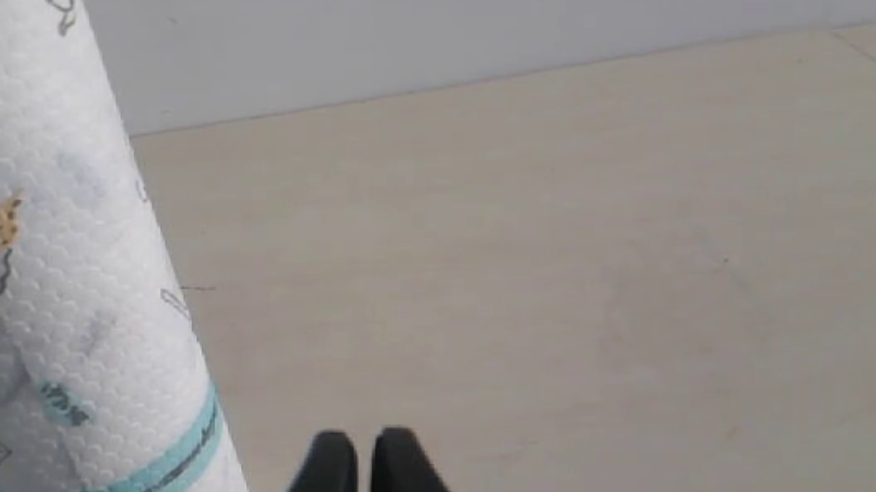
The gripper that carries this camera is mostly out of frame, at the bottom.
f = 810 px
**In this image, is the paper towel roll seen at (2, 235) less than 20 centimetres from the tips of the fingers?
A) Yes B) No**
A

